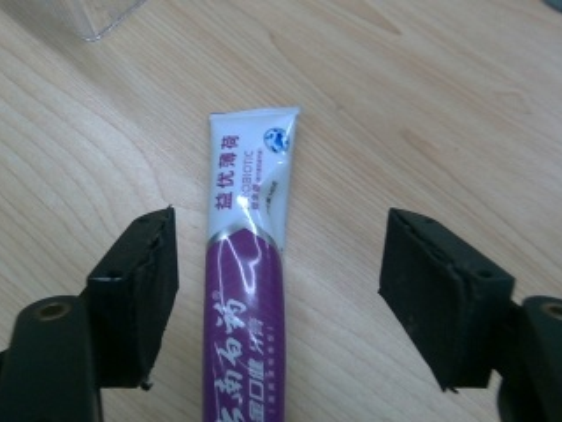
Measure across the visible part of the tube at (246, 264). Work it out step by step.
True size ≈ 3.2 cm
Opposite edges: (207, 263), (282, 265)
Apparent size = √((282 - 207)² + (265 - 263)²) = 75 px
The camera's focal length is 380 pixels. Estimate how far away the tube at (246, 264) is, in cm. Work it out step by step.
Distance from the camera = focal length × true size / apparent size = 380 × 3.2 / 75 = 16.2 cm
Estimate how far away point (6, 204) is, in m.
0.18
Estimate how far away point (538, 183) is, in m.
0.20
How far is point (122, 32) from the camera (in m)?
0.21
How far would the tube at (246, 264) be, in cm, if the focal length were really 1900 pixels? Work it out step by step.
Distance from the camera = focal length × true size / apparent size = 1900 × 3.2 / 75 = 81.1 cm
